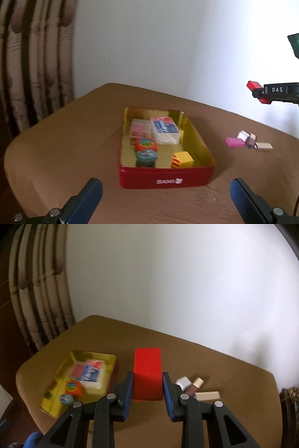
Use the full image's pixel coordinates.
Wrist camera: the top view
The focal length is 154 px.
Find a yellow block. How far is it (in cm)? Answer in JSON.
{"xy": [182, 160], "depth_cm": 31.8}
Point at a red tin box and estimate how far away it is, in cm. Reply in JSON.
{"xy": [164, 179], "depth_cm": 27.1}
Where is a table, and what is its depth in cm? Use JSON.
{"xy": [68, 145], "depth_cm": 33.1}
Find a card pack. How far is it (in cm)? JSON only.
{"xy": [164, 129], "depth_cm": 39.9}
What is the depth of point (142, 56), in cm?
65.5
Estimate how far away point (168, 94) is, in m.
0.727
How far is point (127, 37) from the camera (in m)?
0.616
